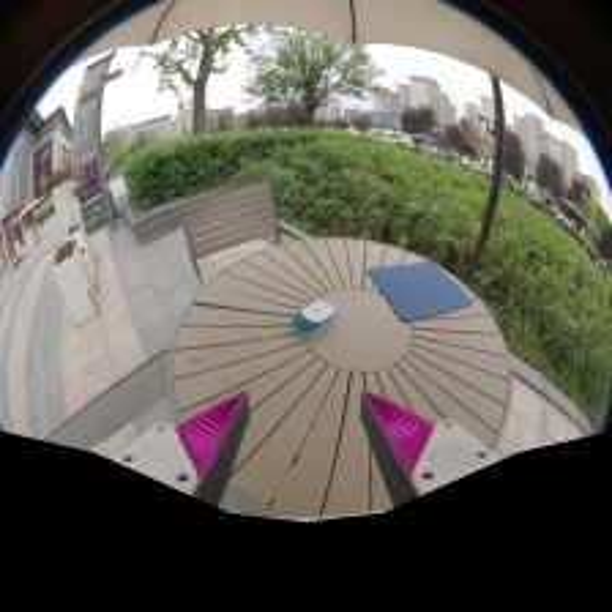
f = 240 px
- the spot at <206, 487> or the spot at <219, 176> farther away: the spot at <219, 176>
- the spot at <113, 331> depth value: 1.37 metres
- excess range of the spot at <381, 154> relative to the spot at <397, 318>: 1.86 metres
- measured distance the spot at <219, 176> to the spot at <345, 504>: 3.65 metres
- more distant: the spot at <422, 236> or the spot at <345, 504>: the spot at <422, 236>
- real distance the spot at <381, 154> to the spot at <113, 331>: 3.29 metres
